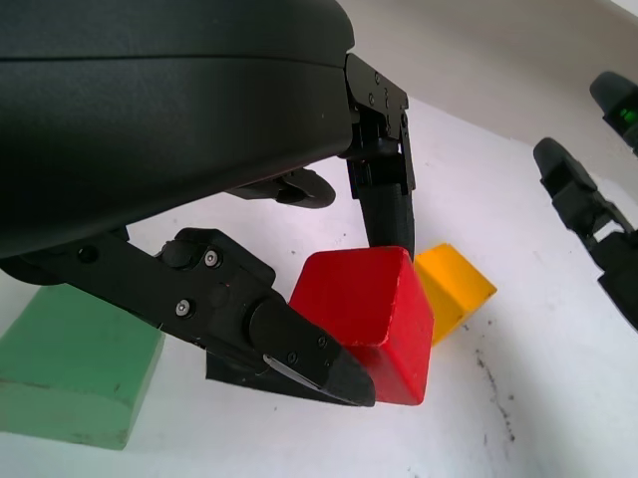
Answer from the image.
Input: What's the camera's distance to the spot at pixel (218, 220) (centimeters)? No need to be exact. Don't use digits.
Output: Twenty-eight centimetres.
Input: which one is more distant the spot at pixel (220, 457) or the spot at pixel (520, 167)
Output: The spot at pixel (520, 167).
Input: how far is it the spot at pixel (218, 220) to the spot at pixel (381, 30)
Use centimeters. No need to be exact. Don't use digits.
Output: Forty-three centimetres.
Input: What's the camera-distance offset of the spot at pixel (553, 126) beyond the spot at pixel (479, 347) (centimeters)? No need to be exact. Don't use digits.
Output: Thirty-eight centimetres.
